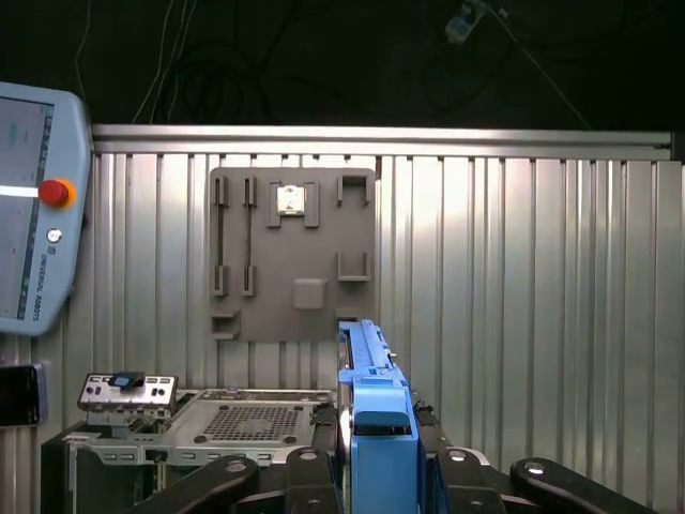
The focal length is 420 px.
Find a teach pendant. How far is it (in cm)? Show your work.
Pixel: (32, 213)
Edges: (46, 89), (46, 332)
Span in pixels = 332 - 89 = 243 px
Physical span ≈ 29.1 cm
Depth = focal length × physical span / span in pixels = 420 × 29.1 / 243 = 50.3 cm
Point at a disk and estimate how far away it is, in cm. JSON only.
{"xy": [370, 375], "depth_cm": 15.6}
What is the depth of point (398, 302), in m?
0.542
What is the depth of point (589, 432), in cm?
54.6
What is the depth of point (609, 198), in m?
0.547
